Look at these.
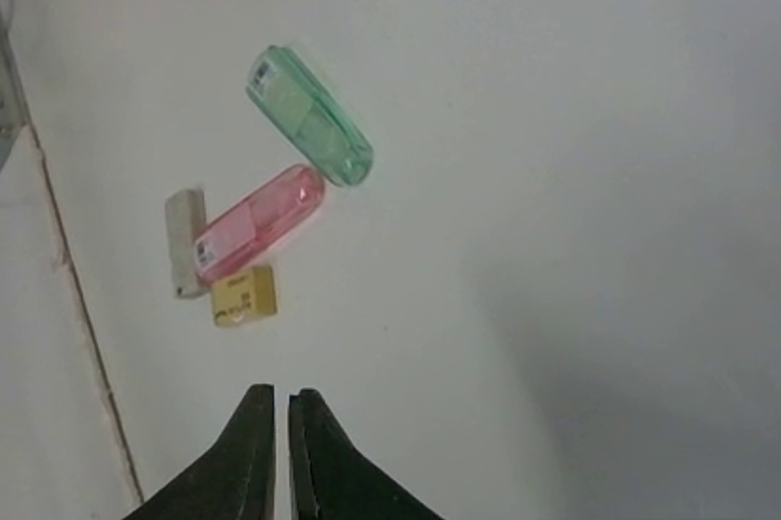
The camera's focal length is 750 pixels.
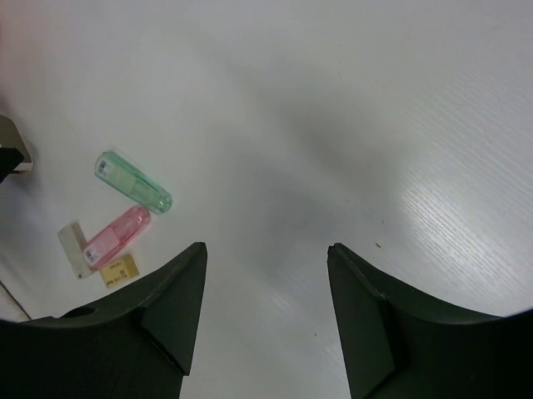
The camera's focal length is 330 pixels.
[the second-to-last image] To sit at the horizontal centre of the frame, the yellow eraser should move right.
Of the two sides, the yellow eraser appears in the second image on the left.
